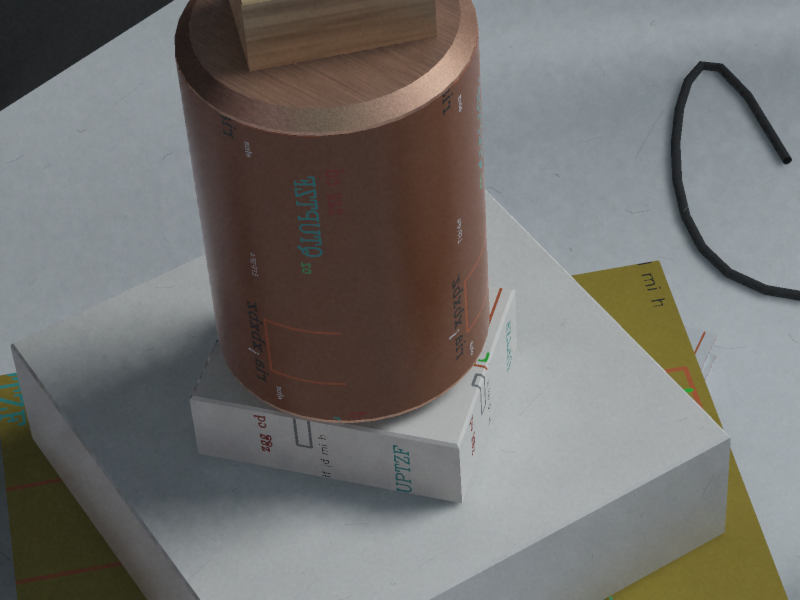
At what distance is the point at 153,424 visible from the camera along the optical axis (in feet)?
2.272

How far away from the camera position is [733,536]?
2.323ft

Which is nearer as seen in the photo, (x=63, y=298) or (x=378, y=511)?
(x=378, y=511)

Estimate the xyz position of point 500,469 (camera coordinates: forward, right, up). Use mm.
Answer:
(674, 27, -46)

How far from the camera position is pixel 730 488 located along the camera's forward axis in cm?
72.0

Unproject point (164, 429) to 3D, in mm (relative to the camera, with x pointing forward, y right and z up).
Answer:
(691, -65, -36)

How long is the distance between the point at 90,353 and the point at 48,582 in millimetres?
66

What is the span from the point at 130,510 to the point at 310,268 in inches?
4.04

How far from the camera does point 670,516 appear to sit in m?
0.687

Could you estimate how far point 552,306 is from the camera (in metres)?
0.716

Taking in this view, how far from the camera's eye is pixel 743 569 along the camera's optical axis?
27.55 inches

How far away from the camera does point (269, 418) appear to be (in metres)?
0.663

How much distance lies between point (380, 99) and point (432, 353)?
0.290 ft

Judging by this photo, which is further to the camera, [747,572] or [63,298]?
[63,298]

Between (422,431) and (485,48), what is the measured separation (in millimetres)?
277

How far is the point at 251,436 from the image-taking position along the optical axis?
2.201ft

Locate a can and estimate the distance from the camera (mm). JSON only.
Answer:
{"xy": [341, 214], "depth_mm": 598}

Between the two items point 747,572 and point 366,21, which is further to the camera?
point 747,572
